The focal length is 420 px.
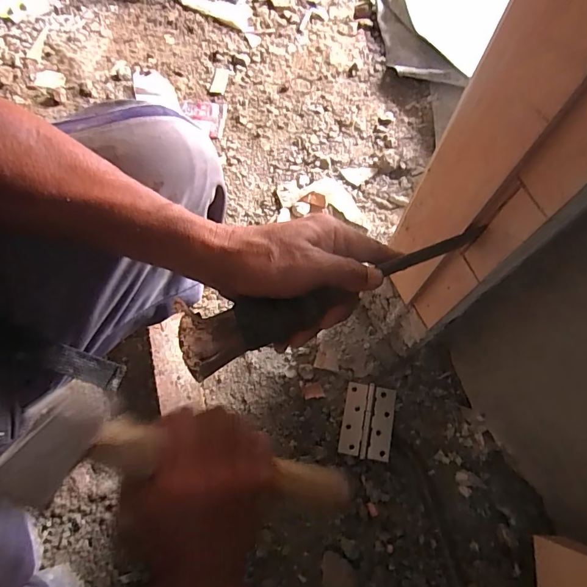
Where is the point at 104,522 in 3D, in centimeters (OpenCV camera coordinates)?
(-25.3, 30.5, 56.2)

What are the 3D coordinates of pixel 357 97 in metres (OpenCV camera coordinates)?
(0.137, -0.415, 0.894)

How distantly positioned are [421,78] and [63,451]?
923 mm

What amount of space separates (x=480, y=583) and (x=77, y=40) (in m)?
1.232

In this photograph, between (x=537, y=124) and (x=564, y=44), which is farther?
(x=537, y=124)

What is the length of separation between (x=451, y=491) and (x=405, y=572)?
0.390 feet

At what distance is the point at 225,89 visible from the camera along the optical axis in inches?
35.57

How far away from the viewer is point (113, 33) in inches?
38.05

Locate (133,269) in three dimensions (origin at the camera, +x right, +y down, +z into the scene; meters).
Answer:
(-0.137, -0.021, 0.363)

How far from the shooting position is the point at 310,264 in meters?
0.285

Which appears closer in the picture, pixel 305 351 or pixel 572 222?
pixel 572 222

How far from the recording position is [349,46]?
3.163ft

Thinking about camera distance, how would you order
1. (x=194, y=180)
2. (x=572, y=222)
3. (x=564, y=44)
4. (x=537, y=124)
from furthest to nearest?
(x=194, y=180)
(x=572, y=222)
(x=537, y=124)
(x=564, y=44)

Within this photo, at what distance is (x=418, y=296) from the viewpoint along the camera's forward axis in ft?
1.572

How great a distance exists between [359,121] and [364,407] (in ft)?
1.900

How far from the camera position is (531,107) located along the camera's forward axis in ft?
0.791

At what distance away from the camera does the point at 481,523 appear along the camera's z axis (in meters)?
0.557

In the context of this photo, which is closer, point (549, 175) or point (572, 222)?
point (549, 175)

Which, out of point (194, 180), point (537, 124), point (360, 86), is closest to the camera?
point (537, 124)

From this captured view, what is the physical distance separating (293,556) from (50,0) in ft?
4.068

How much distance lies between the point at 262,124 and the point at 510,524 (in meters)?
0.798

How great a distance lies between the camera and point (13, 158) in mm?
277

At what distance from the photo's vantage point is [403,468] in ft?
1.929
